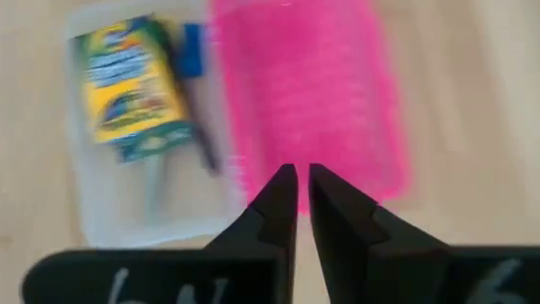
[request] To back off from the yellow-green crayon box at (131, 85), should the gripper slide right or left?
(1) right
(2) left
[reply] (1) right
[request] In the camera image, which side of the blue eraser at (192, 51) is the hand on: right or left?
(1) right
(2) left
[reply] (1) right
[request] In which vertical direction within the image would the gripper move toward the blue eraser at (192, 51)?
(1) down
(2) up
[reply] (2) up
